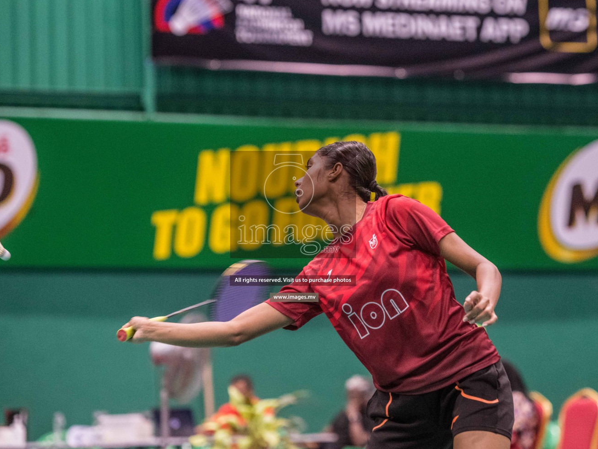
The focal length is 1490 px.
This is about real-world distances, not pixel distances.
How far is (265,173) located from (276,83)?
36.2ft

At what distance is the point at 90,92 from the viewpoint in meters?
16.0

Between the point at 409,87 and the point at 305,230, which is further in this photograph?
the point at 409,87

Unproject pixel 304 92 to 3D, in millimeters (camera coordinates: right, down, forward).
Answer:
(57, -1492, 16940)

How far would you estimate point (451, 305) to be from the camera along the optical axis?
15.2 ft

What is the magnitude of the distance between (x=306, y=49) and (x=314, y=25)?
28cm

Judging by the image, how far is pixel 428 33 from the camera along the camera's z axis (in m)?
16.7

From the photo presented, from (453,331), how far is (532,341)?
12.5 meters

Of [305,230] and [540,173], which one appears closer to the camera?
[305,230]

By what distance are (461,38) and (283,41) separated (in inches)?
82.5

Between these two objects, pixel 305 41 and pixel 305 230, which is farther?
pixel 305 41

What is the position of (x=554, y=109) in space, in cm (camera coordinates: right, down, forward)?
(309, -138, 1808)

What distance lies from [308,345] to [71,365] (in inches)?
102

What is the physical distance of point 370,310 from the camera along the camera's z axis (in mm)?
4649

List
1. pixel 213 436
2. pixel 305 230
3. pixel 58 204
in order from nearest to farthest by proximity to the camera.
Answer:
1. pixel 305 230
2. pixel 213 436
3. pixel 58 204

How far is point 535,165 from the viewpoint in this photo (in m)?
17.1

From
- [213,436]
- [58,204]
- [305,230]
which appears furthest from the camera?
[58,204]

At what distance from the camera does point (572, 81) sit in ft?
57.1

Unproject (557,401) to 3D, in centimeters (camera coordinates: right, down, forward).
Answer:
(289, 198, 1673)

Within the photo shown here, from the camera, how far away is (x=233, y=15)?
1598 centimetres

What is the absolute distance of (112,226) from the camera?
50.0ft

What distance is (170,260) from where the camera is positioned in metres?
15.5

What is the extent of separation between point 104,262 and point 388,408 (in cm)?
1068
